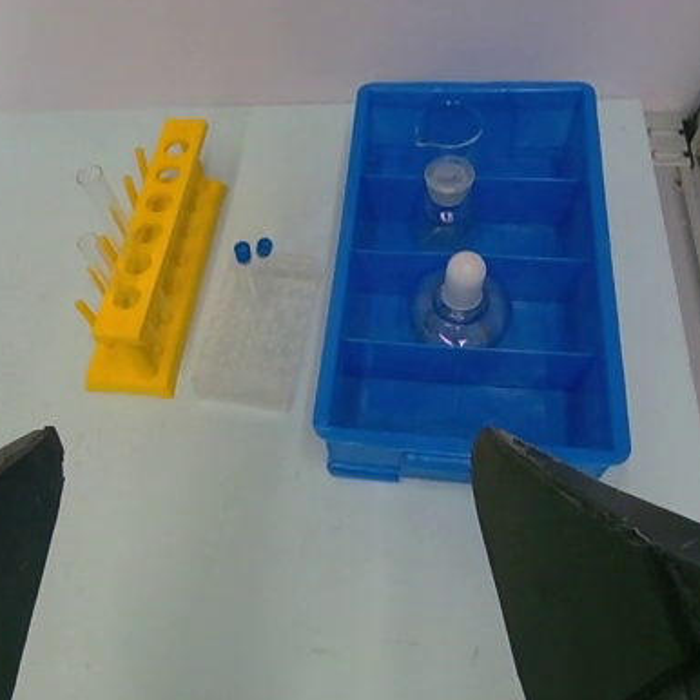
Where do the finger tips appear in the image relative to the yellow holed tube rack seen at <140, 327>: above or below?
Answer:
In the image, the finger tips are below the yellow holed tube rack seen at <140, 327>.
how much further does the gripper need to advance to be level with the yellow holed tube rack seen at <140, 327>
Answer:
26.9cm from the fingertips.
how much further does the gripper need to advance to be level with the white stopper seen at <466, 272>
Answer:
27.4cm from the fingertips.
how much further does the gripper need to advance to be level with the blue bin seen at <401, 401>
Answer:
24.6cm from the fingertips.
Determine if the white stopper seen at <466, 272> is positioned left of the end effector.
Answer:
no
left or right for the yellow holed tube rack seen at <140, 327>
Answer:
Left, as far as I can tell.
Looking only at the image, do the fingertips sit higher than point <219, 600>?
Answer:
Yes.
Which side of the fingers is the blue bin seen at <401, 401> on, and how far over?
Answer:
For the blue bin seen at <401, 401>: 10.4cm to the right.
